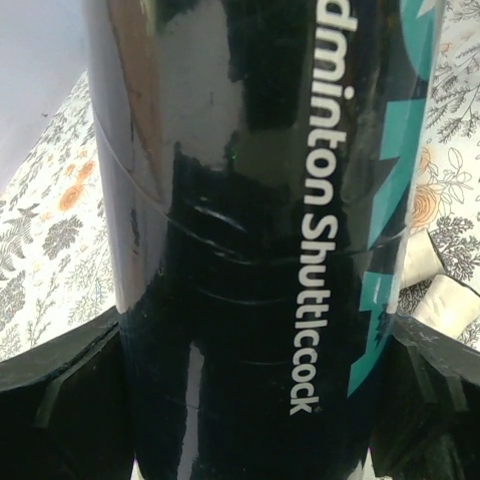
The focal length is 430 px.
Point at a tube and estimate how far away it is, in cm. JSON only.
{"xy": [260, 95], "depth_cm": 5.7}
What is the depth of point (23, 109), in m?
0.665
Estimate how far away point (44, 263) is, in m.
0.488
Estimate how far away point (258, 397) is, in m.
0.077
